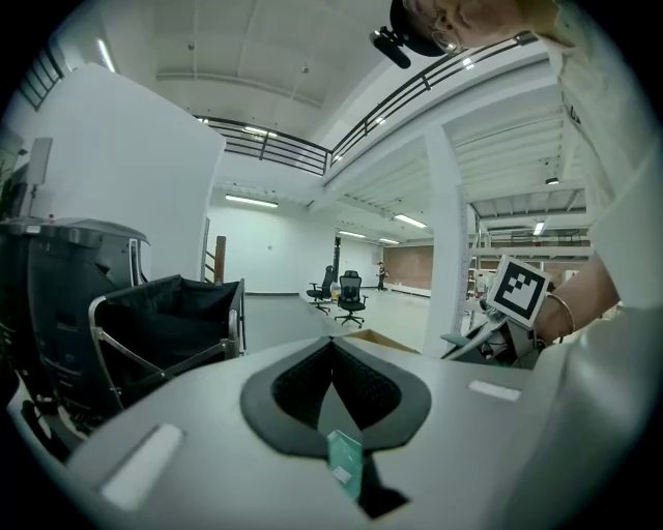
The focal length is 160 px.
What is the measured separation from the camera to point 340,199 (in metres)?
3.43

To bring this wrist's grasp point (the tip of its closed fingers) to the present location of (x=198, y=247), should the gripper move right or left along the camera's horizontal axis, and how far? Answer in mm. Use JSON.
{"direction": "left", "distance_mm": 1048}

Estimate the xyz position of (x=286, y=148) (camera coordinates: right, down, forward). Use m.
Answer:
(-1.019, -2.583, 2.993)

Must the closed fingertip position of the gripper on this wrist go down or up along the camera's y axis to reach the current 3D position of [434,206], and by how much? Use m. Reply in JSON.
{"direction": "up", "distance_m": 0.540}

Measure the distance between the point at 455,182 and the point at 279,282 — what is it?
4012mm

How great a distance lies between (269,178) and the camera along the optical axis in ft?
8.68

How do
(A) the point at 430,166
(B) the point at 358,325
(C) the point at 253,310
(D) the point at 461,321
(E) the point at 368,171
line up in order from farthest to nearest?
(B) the point at 358,325 > (C) the point at 253,310 > (E) the point at 368,171 > (A) the point at 430,166 > (D) the point at 461,321

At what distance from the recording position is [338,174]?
104.46 inches

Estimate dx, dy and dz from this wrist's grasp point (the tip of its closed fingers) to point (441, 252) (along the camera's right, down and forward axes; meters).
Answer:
(0.876, -0.141, 0.997)

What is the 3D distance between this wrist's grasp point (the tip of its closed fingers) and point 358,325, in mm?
3196

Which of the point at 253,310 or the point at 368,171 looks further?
the point at 253,310

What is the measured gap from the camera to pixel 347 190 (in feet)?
9.19

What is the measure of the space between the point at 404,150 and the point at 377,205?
7.992 feet

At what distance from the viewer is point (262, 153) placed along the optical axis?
8.335 ft

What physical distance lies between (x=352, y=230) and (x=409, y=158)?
3661 millimetres

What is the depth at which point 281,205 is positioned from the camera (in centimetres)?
395.6

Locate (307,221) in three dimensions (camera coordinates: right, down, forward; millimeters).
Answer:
(-699, -1198, 4336)

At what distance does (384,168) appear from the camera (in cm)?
195.3

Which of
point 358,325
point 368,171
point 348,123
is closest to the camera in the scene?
point 368,171

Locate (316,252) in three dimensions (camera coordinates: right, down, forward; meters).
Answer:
(-0.442, -0.317, 4.494)

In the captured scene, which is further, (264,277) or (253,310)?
(264,277)

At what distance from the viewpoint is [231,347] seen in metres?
0.38

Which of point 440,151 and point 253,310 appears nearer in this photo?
point 440,151

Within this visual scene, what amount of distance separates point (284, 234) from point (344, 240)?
2.16 meters

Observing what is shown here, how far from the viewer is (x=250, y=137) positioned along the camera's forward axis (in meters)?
2.56

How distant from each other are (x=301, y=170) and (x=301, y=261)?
7.617 ft

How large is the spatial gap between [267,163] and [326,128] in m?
2.58
